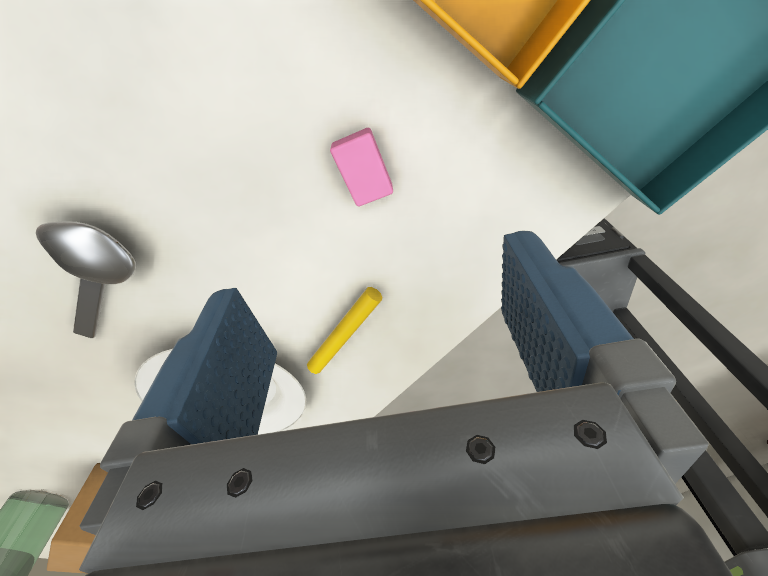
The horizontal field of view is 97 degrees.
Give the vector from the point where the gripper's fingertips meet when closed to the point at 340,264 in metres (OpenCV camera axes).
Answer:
(-0.031, -0.023, 0.137)

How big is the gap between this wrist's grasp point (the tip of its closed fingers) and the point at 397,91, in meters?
0.131

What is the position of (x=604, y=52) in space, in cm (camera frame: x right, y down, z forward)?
(11.7, -12.5, 18.2)

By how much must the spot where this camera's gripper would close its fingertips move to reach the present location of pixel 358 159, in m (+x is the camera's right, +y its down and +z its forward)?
(-0.012, -0.080, 0.072)

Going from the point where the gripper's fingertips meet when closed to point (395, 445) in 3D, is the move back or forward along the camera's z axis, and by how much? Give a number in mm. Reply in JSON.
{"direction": "back", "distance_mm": 70}

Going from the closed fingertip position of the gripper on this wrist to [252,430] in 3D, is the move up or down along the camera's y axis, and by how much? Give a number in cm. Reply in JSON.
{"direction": "down", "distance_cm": 4.4}

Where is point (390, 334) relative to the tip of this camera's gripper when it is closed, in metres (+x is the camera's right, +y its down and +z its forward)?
(0.009, 0.039, 0.191)

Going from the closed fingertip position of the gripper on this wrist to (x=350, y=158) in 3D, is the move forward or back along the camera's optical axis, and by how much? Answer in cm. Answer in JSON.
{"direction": "forward", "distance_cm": 7.1}

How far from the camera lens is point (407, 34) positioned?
0.177 m

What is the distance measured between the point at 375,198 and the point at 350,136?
39 millimetres

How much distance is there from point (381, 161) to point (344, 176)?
24 millimetres

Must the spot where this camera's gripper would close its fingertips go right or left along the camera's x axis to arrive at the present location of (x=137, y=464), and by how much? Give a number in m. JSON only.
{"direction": "left", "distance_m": 0.047}

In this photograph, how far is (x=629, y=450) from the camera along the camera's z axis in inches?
2.09

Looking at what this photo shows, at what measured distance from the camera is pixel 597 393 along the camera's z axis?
0.200 ft

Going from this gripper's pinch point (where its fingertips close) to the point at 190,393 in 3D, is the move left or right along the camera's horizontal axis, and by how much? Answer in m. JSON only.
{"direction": "left", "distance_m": 0.048}

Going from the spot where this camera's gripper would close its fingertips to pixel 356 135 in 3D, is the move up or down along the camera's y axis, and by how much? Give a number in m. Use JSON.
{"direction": "up", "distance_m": 0.093}

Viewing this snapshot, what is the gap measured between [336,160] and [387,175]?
3.2 cm

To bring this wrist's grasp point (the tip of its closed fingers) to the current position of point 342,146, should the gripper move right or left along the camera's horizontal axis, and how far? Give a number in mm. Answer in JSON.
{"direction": "left", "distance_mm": 21}

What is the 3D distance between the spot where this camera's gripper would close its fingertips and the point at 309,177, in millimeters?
127

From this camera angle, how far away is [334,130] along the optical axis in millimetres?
205
